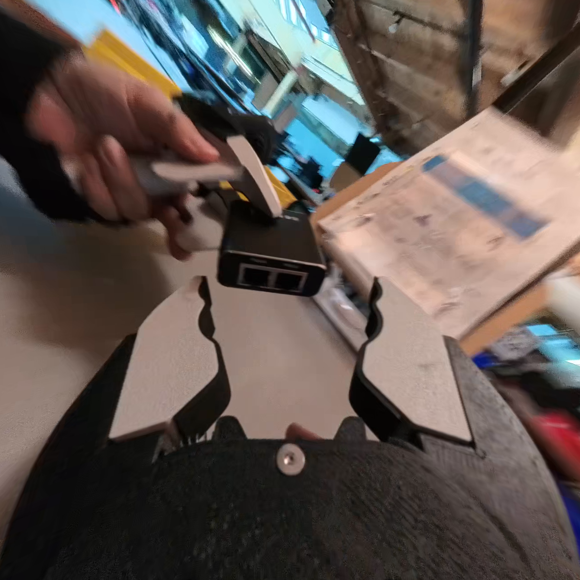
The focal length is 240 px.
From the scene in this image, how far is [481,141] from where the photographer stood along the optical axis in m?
0.467

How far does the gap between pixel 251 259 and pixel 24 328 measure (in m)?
0.139

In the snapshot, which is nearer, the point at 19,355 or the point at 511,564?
the point at 511,564

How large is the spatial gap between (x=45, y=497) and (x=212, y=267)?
273 millimetres

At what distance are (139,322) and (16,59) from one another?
6.56 inches

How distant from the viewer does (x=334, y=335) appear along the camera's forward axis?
16.59 inches

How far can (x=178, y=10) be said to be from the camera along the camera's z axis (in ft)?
14.283

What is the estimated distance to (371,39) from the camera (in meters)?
4.685

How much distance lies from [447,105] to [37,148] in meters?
6.513

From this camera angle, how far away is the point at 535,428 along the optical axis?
3.693ft

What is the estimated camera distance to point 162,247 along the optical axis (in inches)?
10.47

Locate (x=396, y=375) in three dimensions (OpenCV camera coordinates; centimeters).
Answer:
(3.2, 2.5, 7.2)

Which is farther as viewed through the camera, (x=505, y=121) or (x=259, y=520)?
(x=505, y=121)

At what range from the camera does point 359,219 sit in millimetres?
436

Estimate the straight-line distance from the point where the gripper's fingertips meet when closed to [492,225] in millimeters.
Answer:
424

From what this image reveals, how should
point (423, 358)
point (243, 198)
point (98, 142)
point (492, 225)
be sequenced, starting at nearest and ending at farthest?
point (423, 358) → point (98, 142) → point (243, 198) → point (492, 225)

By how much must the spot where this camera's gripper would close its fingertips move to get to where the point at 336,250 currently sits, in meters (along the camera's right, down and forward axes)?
(0.077, -0.058, 0.262)

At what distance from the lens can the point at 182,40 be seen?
4.018m

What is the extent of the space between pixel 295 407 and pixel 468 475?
204mm

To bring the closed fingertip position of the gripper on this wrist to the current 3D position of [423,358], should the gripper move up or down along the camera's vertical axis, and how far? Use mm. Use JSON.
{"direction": "down", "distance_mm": 30}

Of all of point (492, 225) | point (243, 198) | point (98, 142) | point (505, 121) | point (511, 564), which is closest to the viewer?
point (511, 564)

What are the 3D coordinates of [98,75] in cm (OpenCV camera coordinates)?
(-11.1, -12.5, 14.2)

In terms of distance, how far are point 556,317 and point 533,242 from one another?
598.3cm

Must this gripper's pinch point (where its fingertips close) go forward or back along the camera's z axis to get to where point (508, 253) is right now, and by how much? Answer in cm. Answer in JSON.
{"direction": "forward", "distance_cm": 23.1}

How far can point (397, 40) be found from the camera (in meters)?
4.392

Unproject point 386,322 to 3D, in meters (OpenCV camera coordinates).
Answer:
(0.036, 0.012, 0.092)
